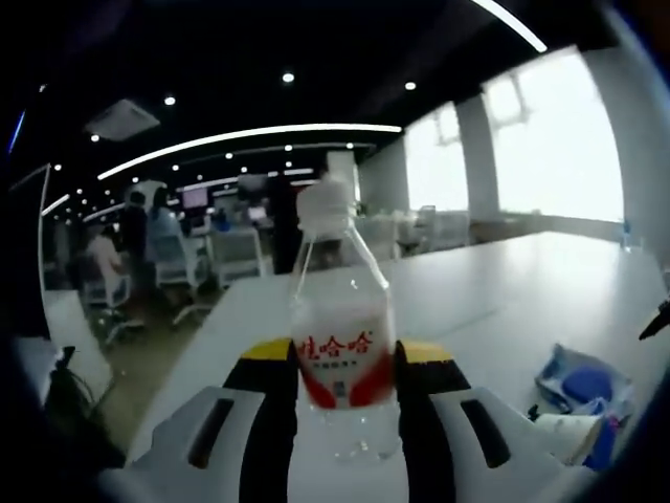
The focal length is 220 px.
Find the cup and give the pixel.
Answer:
(568,433)

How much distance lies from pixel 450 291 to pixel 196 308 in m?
2.61

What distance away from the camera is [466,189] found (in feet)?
9.24

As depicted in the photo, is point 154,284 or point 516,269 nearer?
point 516,269

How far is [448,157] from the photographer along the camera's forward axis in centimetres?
307.0

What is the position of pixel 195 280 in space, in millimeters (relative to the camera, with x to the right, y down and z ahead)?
(-1401, 322, 1745)

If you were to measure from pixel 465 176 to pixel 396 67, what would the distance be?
1854 millimetres

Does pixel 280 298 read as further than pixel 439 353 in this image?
Yes

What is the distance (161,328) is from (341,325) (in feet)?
8.57

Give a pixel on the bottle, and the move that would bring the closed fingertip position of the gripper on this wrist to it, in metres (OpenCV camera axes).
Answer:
[343,324], offset (0.003, -0.019, -0.038)

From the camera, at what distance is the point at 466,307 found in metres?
0.47

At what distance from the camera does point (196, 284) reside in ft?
5.71

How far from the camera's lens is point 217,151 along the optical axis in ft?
13.30

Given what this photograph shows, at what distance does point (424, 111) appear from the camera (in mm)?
3373

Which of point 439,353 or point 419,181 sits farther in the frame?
point 419,181

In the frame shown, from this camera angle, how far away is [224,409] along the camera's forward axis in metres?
0.05

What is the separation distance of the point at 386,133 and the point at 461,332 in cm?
530.0

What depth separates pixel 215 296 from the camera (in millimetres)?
2352

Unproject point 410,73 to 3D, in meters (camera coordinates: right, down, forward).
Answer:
(0.960, -2.459, 2.368)
